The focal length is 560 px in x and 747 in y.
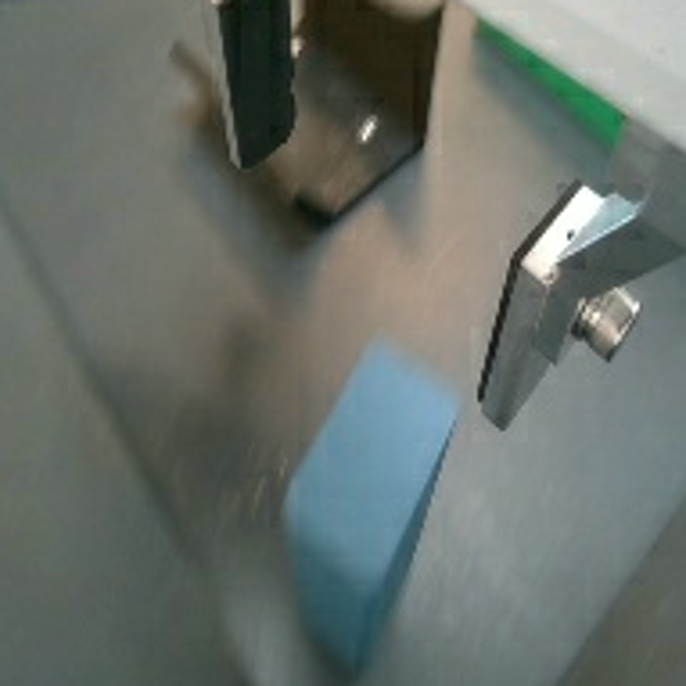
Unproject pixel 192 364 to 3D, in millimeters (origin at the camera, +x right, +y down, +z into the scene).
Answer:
(-78, 8, 290)

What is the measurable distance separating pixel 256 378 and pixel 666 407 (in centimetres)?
21.0

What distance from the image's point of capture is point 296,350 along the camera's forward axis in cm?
29.4

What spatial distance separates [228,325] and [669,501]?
229 millimetres

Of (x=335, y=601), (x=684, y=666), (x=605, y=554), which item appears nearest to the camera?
(x=335, y=601)

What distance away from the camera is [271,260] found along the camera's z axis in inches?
12.55

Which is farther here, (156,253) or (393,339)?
(156,253)

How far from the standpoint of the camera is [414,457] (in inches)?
6.35

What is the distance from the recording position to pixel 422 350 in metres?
0.296

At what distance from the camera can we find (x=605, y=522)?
0.847ft

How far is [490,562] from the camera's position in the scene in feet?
0.819

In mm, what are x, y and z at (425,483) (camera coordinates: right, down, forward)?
(23, 30, 158)

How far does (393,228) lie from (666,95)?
0.268 meters

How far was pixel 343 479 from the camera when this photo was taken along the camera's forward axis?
158 millimetres

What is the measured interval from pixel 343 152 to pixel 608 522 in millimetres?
213

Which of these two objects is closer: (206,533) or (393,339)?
(206,533)

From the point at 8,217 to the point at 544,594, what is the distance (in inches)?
12.90

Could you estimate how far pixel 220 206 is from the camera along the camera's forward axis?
335 mm

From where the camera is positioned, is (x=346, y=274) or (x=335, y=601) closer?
(x=335, y=601)

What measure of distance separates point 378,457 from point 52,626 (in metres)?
0.119

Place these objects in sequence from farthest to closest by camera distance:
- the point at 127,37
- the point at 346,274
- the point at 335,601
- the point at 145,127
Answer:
the point at 127,37
the point at 145,127
the point at 346,274
the point at 335,601

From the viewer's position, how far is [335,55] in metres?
0.376

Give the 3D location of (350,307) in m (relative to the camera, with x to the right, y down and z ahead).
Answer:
(0.004, -0.015, 0.306)
